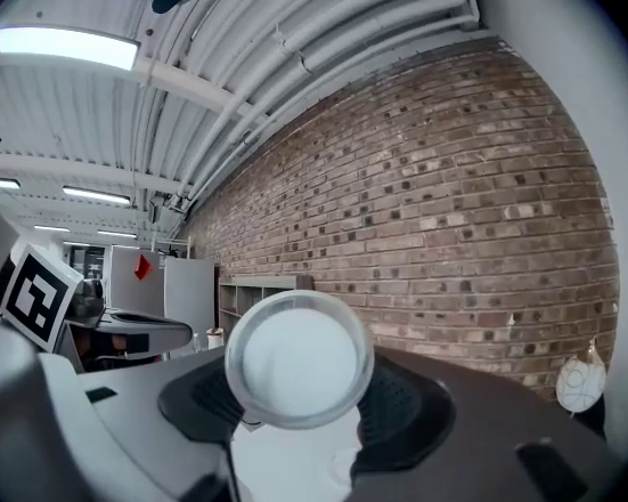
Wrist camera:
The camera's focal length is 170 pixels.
how far away is the point at (x=192, y=184) from the camera in this shot
Report lengths in centimetres. A rough figure will do. Leave out the unit.

205

how far away is the cup @ (x=298, y=361) from the camera in this shot
Report lengths in centimetres. A rough figure will do. Leave out the unit.

6

how far away is the point at (x=301, y=187) from the camera in this shot
Report lengths in centimetres. A rough figure will do. Leave out the unit.

103

how far away is the point at (x=429, y=163) from the camera in this shot
Report lengths in centimetres. A rough figure will do. Leave out the unit.

60

